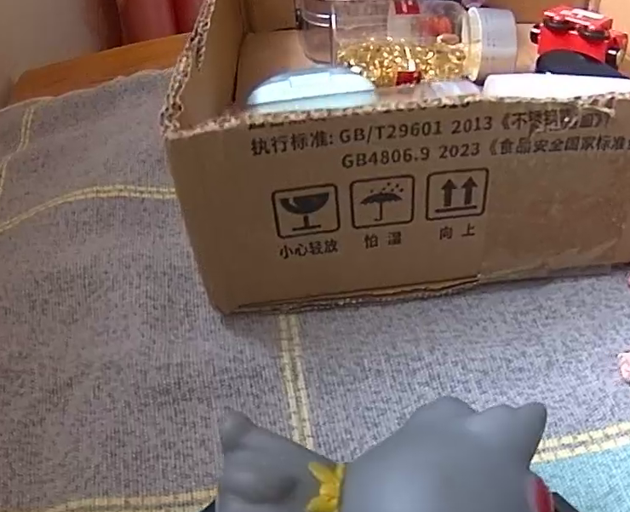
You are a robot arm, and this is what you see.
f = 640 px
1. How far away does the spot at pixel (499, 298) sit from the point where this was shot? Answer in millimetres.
226
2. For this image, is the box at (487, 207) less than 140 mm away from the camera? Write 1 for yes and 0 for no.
0
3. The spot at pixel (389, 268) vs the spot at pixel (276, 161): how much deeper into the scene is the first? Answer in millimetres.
33
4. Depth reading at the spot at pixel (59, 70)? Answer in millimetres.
434
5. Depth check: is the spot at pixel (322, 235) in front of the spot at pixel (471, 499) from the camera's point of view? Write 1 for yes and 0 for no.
0
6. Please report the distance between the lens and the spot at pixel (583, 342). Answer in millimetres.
206
